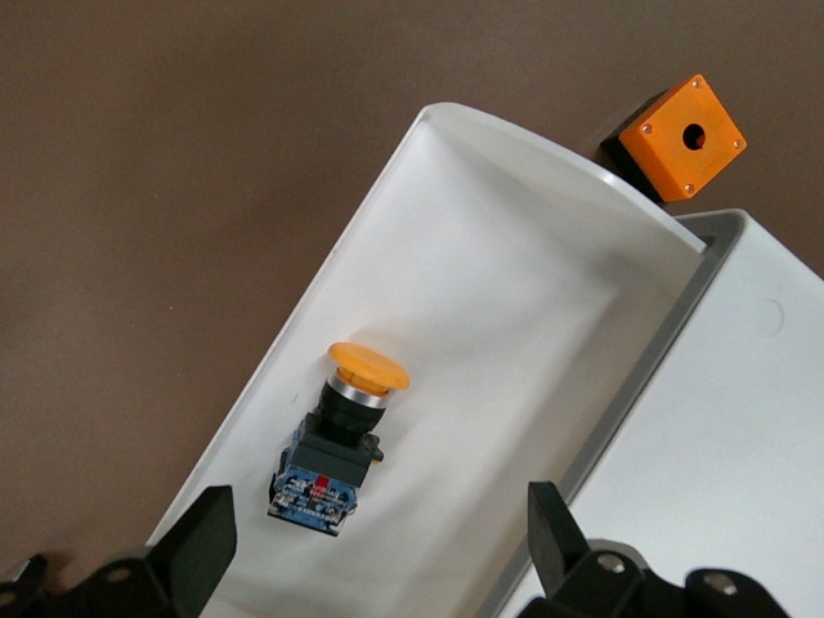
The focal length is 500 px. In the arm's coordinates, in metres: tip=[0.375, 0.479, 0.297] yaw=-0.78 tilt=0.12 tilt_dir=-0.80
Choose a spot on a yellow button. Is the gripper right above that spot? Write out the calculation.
Yellow button: at (367, 370)
Where the gripper would land: (374, 432)
Error right in the image ≈ -0.003 m
Error up in the image ≈ 0.028 m
Image right, in the arm's axes = (cos(yaw), sin(yaw)) = (cos(-0.78), sin(-0.78)) = (0.711, -0.703)
Image up, in the arm's axes = (-sin(yaw), cos(yaw)) = (0.703, 0.711)
Move = error right · image right + error up · image up = -0.003 · (0.711, -0.703) + 0.028 · (0.703, 0.711) = (0.018, 0.022) m
Goal = tip + move = (0.375, 0.479) + (0.018, 0.022) = (0.393, 0.501) m
Length of the move = √(0.018² + 0.022²) = 0.028 m
Lined up (within 0.02 m)? 0.028 ≥ 0.02, so no
